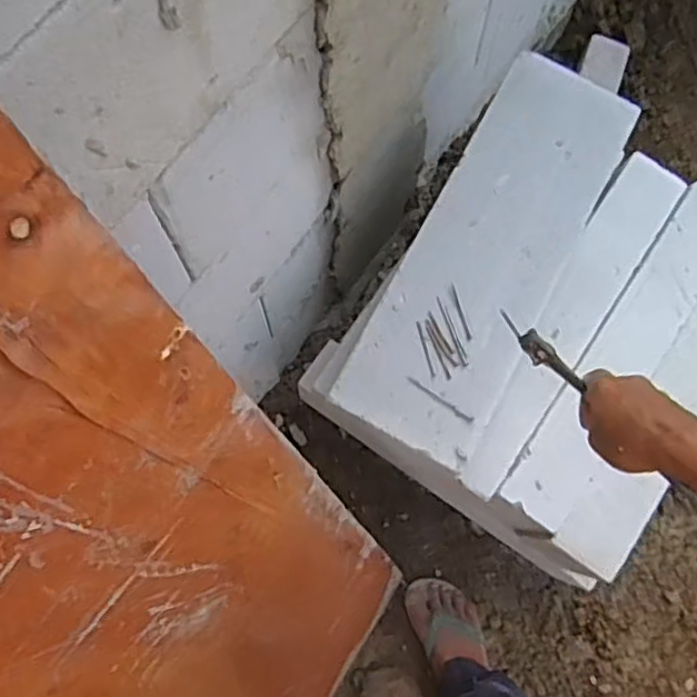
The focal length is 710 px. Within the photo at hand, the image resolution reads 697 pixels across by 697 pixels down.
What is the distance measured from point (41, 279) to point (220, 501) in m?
0.306

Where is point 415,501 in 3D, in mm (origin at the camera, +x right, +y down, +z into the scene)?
(132, 303, 1404)

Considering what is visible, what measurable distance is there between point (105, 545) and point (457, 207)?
68.2 centimetres

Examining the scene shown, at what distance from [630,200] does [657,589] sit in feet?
2.618

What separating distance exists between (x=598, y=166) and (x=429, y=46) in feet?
1.014

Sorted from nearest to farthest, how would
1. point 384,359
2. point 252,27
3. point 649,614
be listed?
point 252,27 → point 384,359 → point 649,614

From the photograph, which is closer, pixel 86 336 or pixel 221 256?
pixel 86 336

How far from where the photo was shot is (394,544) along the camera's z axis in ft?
4.534

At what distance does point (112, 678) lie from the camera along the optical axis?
558 mm

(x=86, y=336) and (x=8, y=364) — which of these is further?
(x=86, y=336)

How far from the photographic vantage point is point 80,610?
47.9cm

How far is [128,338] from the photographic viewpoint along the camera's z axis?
0.404 metres

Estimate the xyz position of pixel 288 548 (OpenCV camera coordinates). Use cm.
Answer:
(-6.6, 22.2, 79.2)

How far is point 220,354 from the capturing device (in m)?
1.013

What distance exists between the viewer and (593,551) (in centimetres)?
100.5

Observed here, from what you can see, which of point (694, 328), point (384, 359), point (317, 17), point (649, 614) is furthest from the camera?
point (649, 614)

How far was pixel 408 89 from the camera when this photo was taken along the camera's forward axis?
3.420 ft

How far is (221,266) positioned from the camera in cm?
83.4

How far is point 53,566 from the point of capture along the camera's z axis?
0.432m

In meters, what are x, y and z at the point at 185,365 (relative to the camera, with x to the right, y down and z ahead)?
(-0.106, 0.011, 0.462)

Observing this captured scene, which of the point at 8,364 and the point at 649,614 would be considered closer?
the point at 8,364

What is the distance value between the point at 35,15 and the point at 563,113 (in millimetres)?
809

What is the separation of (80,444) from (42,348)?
79 millimetres
